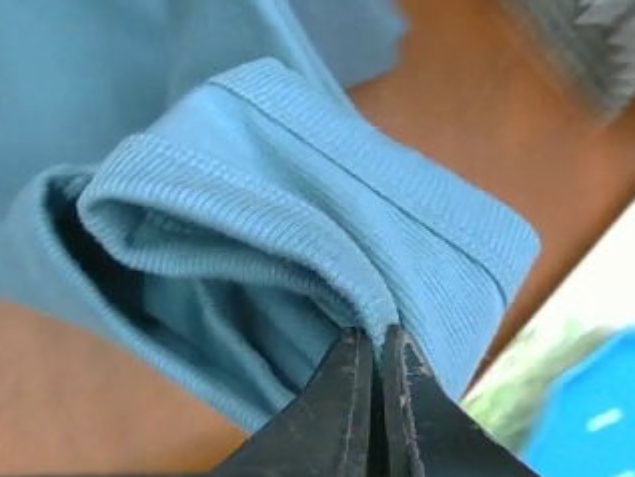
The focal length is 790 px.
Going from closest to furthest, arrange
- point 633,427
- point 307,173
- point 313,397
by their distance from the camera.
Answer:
point 313,397, point 307,173, point 633,427

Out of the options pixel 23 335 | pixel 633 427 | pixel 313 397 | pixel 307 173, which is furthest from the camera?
pixel 633 427

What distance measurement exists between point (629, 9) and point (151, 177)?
0.316 metres

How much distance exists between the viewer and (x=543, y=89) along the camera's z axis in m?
0.459

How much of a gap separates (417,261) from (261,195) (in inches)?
1.37

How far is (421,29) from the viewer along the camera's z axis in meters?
0.449

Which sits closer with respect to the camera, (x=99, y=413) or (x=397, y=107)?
(x=99, y=413)

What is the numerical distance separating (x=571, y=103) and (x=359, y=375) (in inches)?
15.28

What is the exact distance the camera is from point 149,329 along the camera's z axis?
0.181 metres

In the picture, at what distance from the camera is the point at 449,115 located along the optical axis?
17.67 inches

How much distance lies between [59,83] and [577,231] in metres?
0.297

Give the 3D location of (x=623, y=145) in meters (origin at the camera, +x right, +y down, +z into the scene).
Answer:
(0.186, -0.057, 0.466)

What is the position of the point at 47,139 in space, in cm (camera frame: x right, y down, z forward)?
(-13.4, -4.9, 40.5)

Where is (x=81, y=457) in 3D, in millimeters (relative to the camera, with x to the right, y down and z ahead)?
(-118, 111, 406)

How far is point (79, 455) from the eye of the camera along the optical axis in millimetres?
405

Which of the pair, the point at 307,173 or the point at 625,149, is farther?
the point at 625,149

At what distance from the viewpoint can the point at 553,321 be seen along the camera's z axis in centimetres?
44.2

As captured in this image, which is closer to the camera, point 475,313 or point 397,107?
point 475,313

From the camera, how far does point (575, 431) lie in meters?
0.431

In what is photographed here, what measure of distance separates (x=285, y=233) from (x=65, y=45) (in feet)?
0.977

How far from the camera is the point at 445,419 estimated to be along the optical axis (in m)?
0.097

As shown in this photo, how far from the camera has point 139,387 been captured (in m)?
0.412
